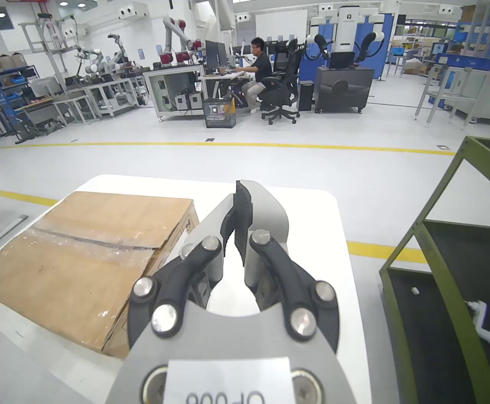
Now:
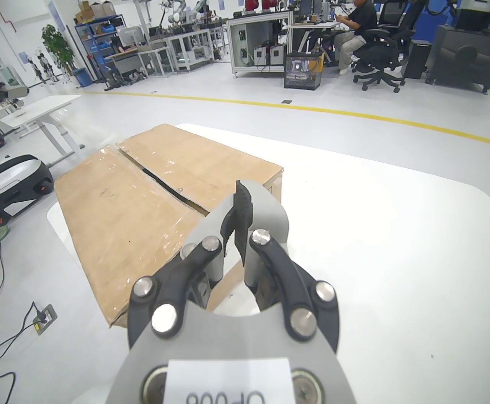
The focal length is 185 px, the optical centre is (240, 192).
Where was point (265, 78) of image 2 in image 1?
[188, 120]
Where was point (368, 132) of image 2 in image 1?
[278, 158]
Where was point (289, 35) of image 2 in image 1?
[203, 84]
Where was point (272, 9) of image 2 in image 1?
[186, 62]
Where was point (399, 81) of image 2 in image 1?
[295, 114]
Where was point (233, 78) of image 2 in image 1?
[159, 121]
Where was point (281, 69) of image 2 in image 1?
[202, 112]
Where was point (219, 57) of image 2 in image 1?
[143, 103]
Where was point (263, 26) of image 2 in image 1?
[180, 77]
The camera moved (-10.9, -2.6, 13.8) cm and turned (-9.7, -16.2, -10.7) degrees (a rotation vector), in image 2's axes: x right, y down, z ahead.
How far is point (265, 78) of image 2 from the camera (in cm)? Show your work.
Same point in image 1: (188, 120)
Lens distortion: small
With the camera's turn undone = (188, 120) rotated by (9.7, 16.2, 10.7) degrees = (257, 80)
Parallax in x = 257 - 265 = -8 px, too small to triangulate
Depth by eye ~ 305.5 cm
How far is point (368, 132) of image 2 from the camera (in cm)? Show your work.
Same point in image 1: (278, 158)
Lens distortion: too large to triangulate
Depth by eye ~ 162.5 cm
